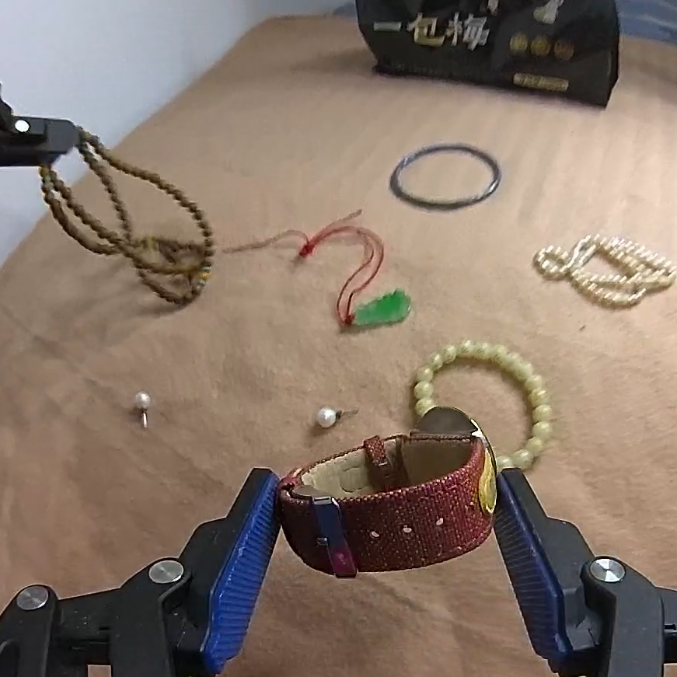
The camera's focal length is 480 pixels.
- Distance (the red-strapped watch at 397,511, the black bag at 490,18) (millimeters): 397
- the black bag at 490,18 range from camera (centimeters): 32.1
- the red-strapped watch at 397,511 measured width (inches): 2.0
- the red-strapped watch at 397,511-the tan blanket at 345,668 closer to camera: red-strapped watch
